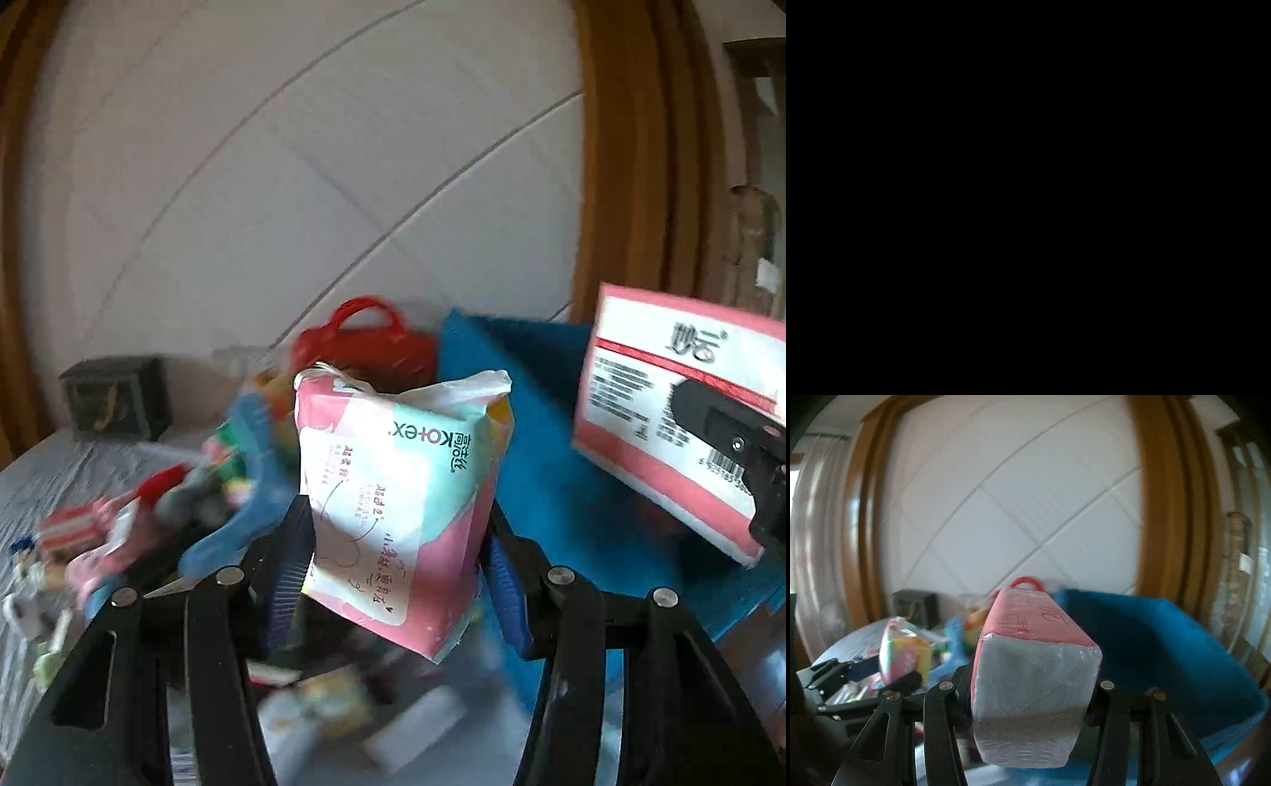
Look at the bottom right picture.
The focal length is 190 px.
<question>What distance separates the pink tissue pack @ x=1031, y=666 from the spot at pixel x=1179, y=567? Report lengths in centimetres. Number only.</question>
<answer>82.2</answer>
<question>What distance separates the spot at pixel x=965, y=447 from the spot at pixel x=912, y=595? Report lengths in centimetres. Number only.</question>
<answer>81.9</answer>
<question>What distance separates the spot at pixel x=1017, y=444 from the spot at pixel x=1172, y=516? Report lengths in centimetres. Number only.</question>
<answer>75.3</answer>
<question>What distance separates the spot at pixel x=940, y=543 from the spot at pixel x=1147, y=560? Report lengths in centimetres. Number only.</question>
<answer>96.0</answer>
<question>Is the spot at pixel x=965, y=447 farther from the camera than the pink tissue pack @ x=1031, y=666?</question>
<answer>yes</answer>
